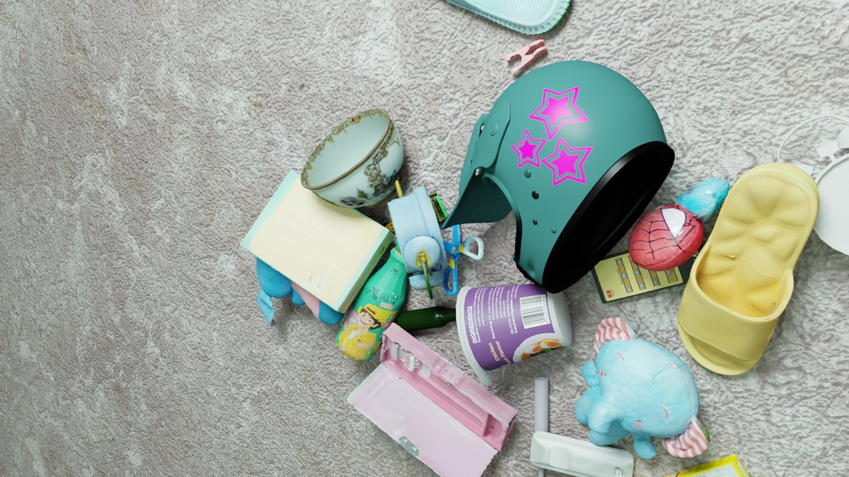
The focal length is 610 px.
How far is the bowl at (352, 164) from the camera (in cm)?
88.7
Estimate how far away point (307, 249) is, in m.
0.904
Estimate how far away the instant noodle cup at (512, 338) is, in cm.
79.9
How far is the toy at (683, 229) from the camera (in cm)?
67.7
